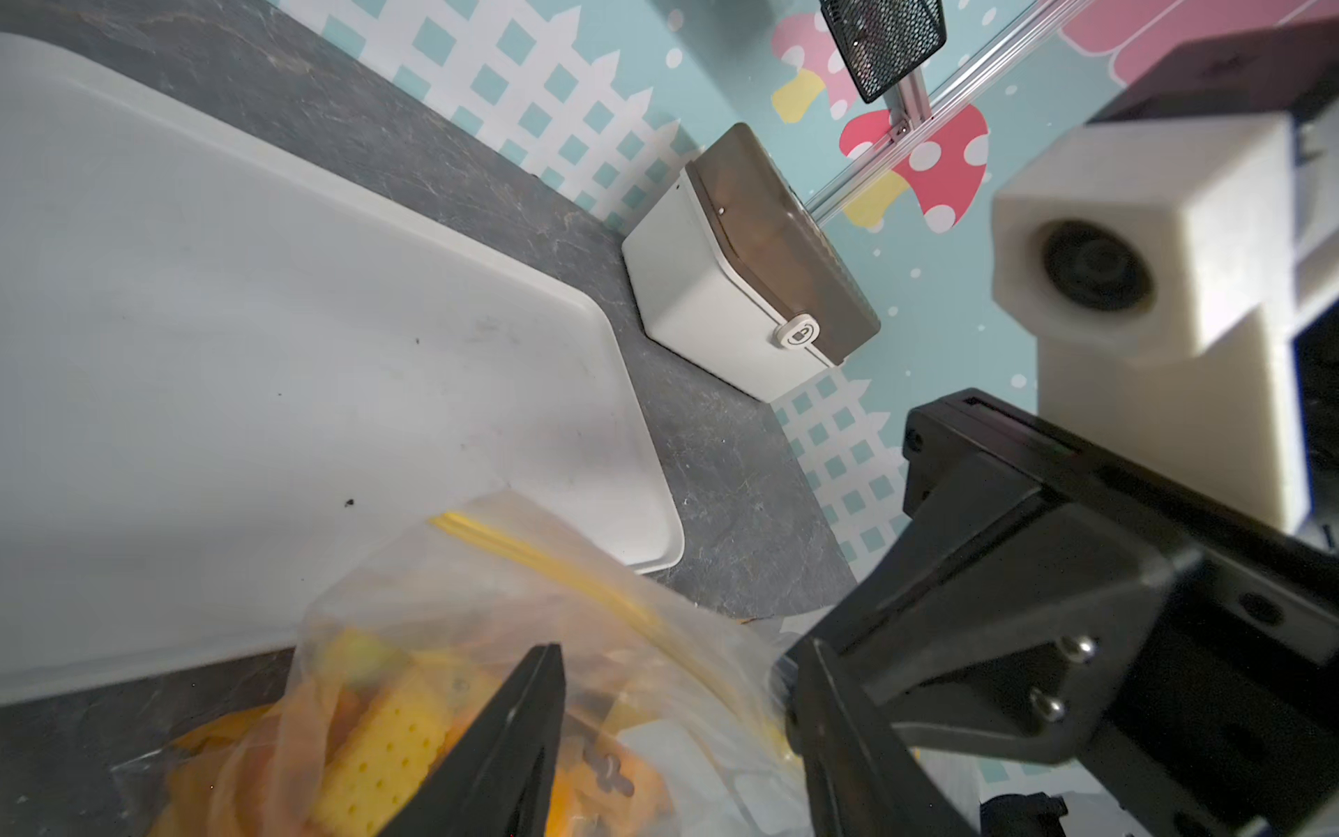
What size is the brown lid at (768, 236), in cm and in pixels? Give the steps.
Physical size ≈ 33.0 cm
Edge pixels: (707, 149), (849, 353)
Apparent size = sqrt((849 - 707)^2 + (353 - 149)^2) = 249 px
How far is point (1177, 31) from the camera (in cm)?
60.7
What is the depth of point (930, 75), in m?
0.727
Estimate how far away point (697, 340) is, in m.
0.590
